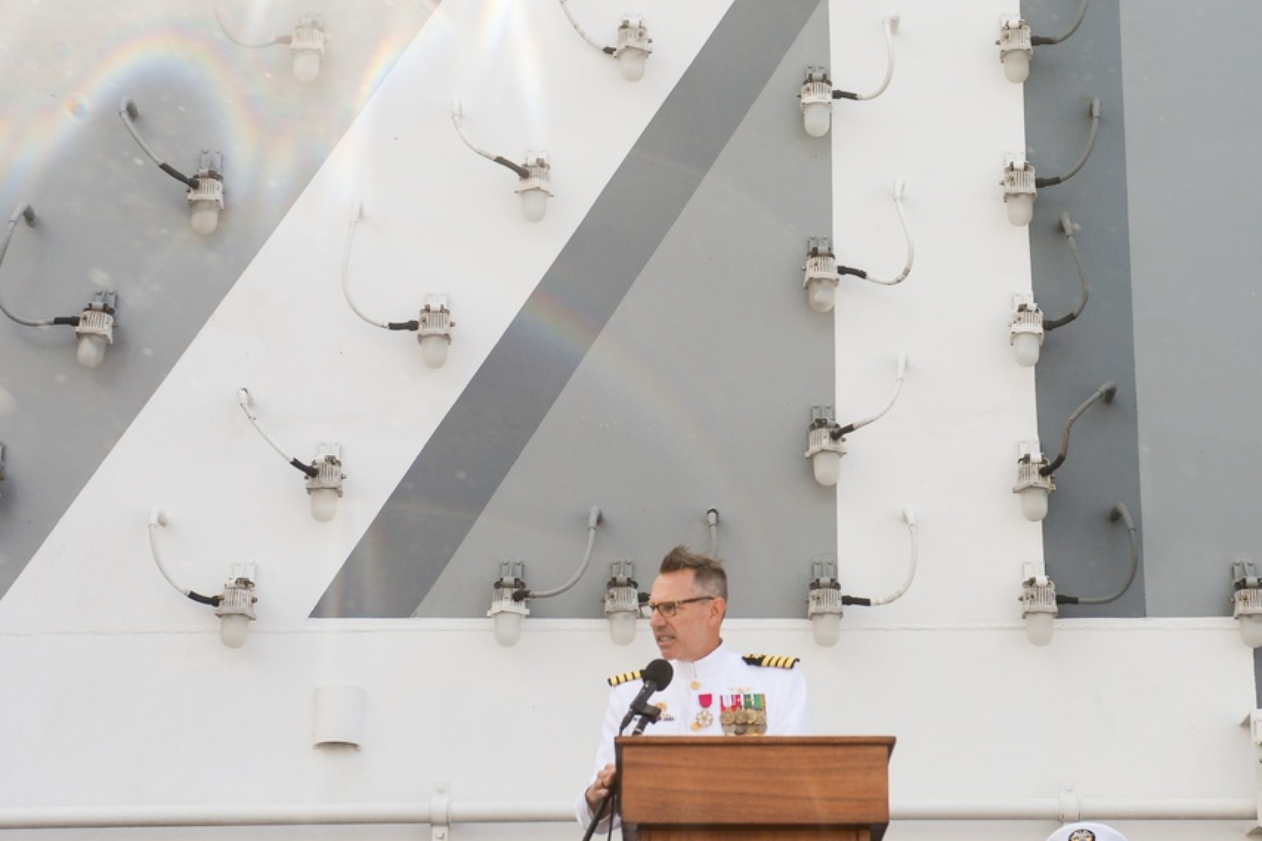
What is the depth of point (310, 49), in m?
5.914
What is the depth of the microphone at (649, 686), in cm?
340.1
